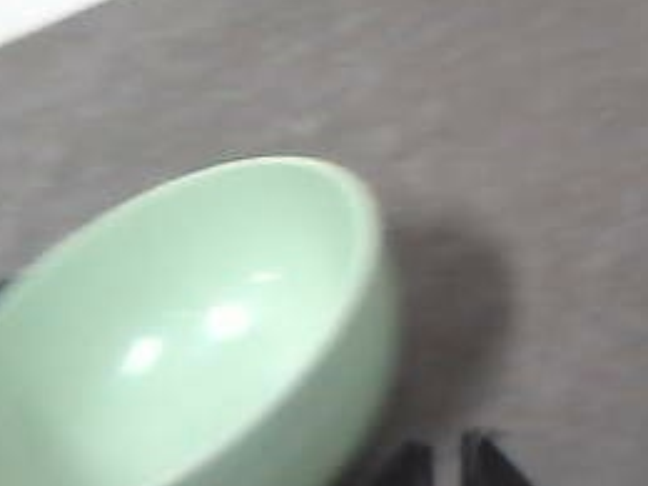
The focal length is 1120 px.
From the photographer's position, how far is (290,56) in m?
0.545

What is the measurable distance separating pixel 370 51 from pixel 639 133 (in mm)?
176

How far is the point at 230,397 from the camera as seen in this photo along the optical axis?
36.5 cm

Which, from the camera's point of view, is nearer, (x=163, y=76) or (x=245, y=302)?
(x=245, y=302)

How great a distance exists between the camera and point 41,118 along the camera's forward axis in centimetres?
63.5

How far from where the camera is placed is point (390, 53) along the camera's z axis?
497mm

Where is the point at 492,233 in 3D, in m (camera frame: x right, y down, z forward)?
(0.054, -0.003, 0.360)

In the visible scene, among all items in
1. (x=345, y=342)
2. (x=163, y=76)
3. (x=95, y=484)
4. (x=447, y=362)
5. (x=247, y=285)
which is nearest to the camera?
(x=345, y=342)

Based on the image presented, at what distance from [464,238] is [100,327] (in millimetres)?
120

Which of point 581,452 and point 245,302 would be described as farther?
point 245,302

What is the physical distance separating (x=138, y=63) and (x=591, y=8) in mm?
284

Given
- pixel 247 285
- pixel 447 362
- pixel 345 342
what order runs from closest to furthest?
1. pixel 345 342
2. pixel 447 362
3. pixel 247 285

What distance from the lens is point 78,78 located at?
25.77 inches

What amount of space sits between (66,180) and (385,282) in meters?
0.299

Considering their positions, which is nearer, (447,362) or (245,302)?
(447,362)

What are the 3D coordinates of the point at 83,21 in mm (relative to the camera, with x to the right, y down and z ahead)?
(-153, -142, 738)

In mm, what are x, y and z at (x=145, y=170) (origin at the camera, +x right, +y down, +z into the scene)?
(-80, -33, 521)

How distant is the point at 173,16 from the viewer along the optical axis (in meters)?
0.667

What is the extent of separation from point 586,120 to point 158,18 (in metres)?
0.360

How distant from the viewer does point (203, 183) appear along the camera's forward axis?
360 millimetres

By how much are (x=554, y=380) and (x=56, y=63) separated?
48.0 cm

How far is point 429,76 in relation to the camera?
46.4 centimetres

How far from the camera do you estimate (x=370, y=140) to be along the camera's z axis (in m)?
0.445
